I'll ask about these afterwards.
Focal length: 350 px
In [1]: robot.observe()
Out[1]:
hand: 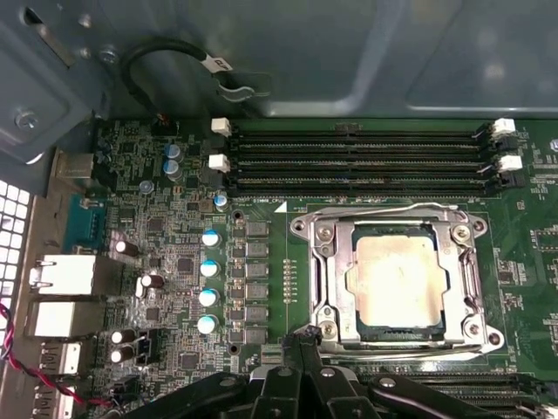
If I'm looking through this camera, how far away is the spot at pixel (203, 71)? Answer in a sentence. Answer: Looking through the camera, the spot at pixel (203, 71) is about 16.2 cm away.
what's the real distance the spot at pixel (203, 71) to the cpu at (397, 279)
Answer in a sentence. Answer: The vector from the spot at pixel (203, 71) to the cpu at (397, 279) has a length of 13.6 cm.
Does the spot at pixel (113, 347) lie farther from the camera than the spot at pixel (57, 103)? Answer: Yes.
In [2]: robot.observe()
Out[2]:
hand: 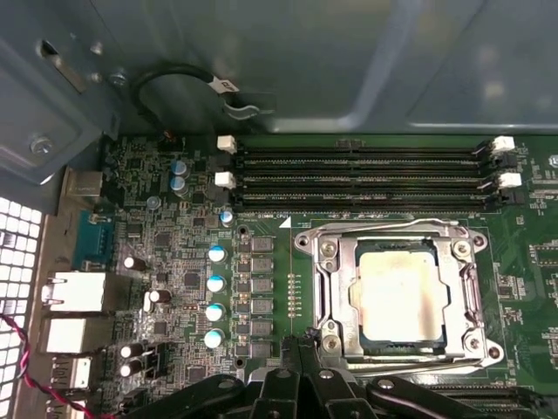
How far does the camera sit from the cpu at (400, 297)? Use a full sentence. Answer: The distance between the camera and the cpu at (400, 297) comes out to 17.1 cm.
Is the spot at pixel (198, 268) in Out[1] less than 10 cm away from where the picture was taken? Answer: No.
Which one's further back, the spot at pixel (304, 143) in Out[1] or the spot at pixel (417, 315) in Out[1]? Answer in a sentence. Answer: Of the spot at pixel (304, 143) in Out[1] and the spot at pixel (417, 315) in Out[1], the one with the larger depth is the spot at pixel (304, 143) in Out[1].
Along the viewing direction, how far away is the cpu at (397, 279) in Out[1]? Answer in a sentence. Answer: From where the picture was taken, the cpu at (397, 279) in Out[1] is about 16.7 cm away.
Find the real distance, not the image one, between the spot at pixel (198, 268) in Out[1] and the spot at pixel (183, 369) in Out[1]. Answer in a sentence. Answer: A string stretched from the spot at pixel (198, 268) in Out[1] to the spot at pixel (183, 369) in Out[1] would measure 4.9 cm.
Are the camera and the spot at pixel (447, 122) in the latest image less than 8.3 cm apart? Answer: No.
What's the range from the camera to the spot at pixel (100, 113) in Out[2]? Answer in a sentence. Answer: The distance between the camera and the spot at pixel (100, 113) in Out[2] comes out to 14.7 cm.
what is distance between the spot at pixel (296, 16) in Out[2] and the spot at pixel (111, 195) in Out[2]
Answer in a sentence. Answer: The spot at pixel (296, 16) in Out[2] and the spot at pixel (111, 195) in Out[2] are 12.5 cm apart.
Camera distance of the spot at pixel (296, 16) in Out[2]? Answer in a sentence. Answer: The distance between the lens and the spot at pixel (296, 16) in Out[2] is 12.4 cm.
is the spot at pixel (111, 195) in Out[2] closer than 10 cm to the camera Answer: No.
